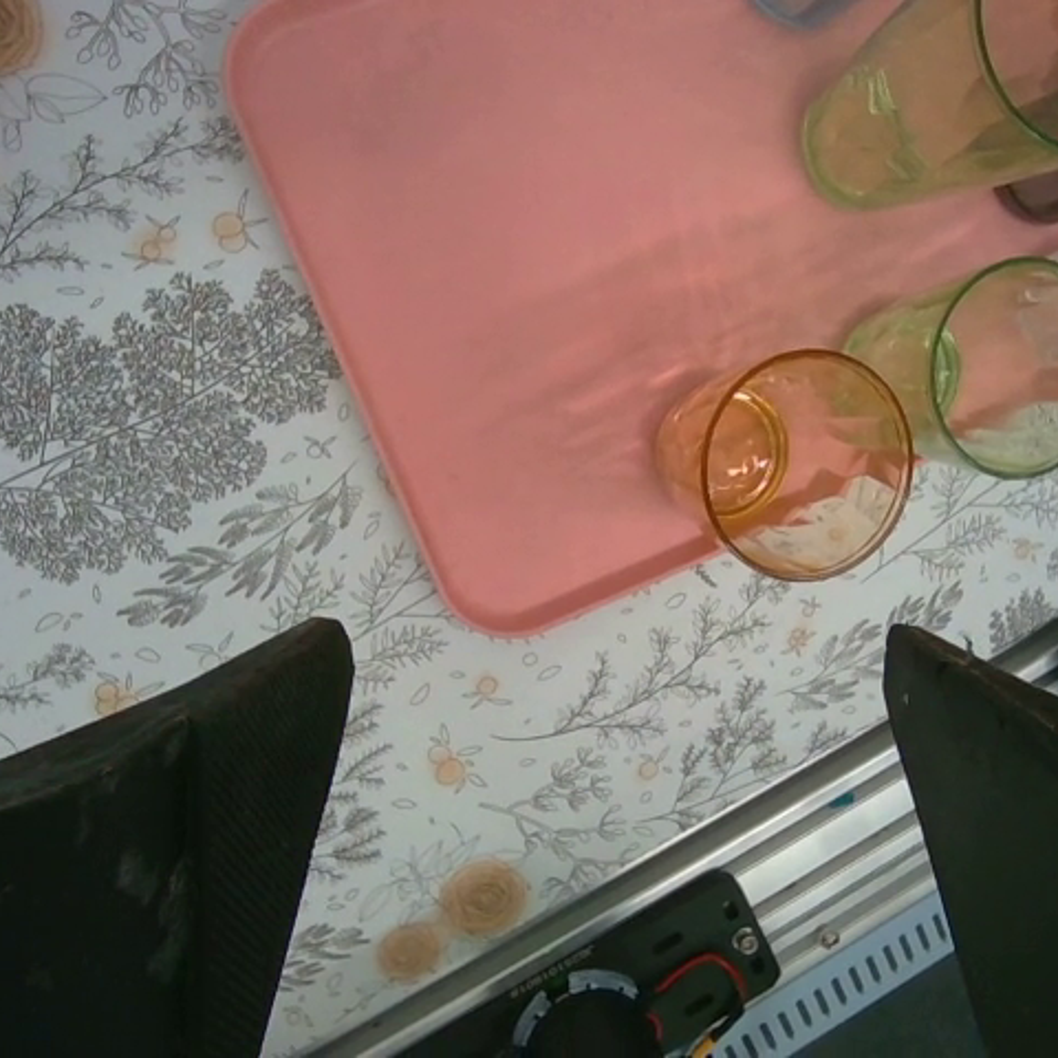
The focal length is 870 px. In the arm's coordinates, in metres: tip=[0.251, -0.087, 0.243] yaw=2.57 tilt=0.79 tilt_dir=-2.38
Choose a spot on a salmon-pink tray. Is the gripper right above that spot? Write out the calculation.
Salmon-pink tray: pixel (549, 208)
Going straight down, the gripper lands at: (493, 516)
Offset right in the picture: about 0.025 m
Offset up in the picture: about 0.131 m
Picture right, in the arm's axes = (cos(yaw), sin(yaw)) = (cos(2.57), sin(2.57)) = (-0.841, 0.541)
Picture up, in the arm's axes = (-sin(yaw), cos(yaw)) = (-0.541, -0.841)
Move = offset right * picture right + offset up * picture up = 0.025 * (-0.841, 0.541) + 0.131 * (-0.541, -0.841) = (-0.092, -0.097) m
New position = tip + move = (0.251, -0.087) + (-0.092, -0.097) = (0.159, -0.184) m
Distance to move = sqrt((-0.092)^2 + (-0.097)^2) = 0.134 m
Lined up (within 0.02 m)? 0.134 >= 0.02, so no
